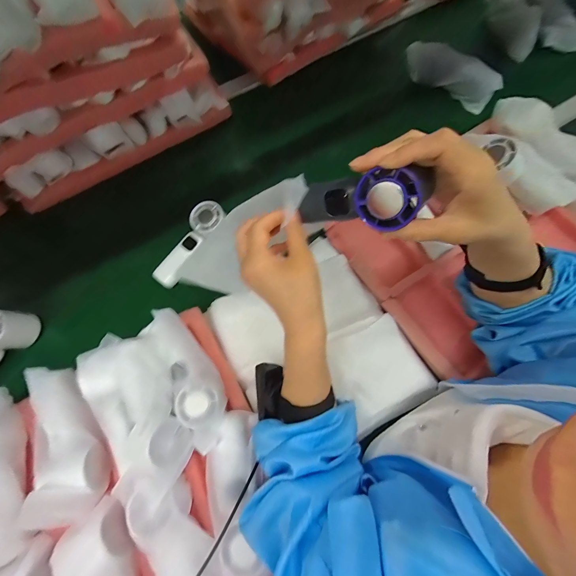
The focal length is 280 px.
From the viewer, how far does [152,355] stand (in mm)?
357

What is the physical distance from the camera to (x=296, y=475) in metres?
0.27

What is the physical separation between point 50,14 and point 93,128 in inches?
6.01

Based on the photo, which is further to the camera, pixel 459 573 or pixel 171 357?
pixel 171 357

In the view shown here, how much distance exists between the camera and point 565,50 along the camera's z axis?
0.68 m

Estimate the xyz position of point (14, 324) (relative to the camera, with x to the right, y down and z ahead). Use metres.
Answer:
(-0.407, 0.054, 0.422)

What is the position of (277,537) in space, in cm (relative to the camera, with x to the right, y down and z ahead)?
(-1.0, 25.1, 28.6)

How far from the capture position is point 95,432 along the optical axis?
1.169ft

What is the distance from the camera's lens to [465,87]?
58.4 cm

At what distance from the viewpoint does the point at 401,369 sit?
16.58 inches

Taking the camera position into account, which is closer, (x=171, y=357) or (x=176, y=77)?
(x=171, y=357)

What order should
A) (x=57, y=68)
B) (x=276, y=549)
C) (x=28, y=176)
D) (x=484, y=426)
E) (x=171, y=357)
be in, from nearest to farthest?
(x=484, y=426)
(x=276, y=549)
(x=171, y=357)
(x=57, y=68)
(x=28, y=176)

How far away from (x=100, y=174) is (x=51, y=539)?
0.55 metres

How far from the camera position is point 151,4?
0.37 m

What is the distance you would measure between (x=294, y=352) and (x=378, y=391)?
0.20 m

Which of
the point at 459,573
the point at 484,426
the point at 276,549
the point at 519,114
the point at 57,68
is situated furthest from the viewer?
the point at 519,114

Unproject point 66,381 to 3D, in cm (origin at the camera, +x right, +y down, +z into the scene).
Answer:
(-27.9, 11.8, 35.8)

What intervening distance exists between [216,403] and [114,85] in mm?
521

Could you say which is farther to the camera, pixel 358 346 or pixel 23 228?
pixel 23 228

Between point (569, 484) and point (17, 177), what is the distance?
0.80m

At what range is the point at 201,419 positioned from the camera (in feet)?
1.12

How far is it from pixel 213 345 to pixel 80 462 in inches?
7.95

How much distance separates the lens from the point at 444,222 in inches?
9.13
